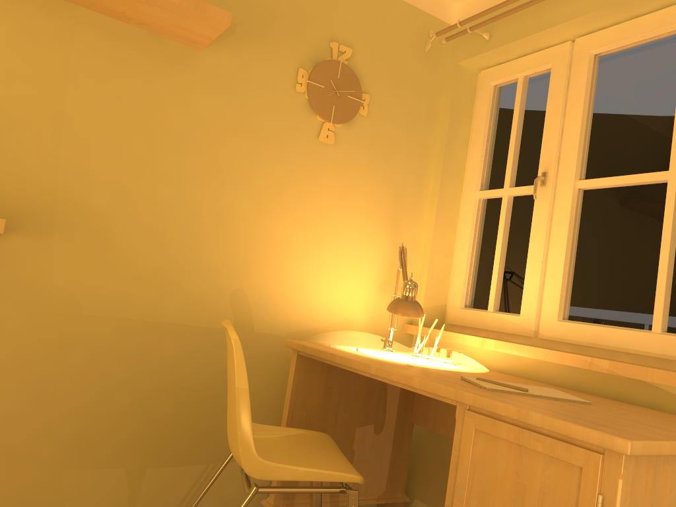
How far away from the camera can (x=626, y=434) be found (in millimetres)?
1158

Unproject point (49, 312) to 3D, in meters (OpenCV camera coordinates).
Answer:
(-0.95, 0.19, 1.92)

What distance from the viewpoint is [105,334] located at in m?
2.01

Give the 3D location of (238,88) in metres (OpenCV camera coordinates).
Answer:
(-0.38, -0.64, 2.26)

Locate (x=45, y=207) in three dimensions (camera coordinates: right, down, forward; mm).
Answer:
(-953, -150, 1909)

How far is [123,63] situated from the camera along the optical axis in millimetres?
2033

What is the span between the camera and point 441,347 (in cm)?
234

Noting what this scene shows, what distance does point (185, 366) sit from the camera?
2.16 metres

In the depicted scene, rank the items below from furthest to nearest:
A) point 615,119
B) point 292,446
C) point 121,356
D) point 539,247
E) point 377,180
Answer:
1. point 377,180
2. point 539,247
3. point 615,119
4. point 121,356
5. point 292,446

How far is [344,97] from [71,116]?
1.08 meters

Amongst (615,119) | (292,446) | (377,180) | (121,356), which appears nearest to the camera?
(292,446)

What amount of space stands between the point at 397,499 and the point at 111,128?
6.06ft

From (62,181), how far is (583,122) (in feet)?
6.32

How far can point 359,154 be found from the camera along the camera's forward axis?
8.41ft

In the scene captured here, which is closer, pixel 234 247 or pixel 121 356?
pixel 121 356

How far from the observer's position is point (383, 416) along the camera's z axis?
2.44 metres

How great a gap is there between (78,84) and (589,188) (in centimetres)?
188

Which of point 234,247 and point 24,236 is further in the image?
point 234,247

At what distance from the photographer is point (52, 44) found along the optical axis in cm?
191

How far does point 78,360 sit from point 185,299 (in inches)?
16.3

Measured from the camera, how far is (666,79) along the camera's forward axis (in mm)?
2059

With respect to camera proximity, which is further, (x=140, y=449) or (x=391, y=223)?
(x=391, y=223)

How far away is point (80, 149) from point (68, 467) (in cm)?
106
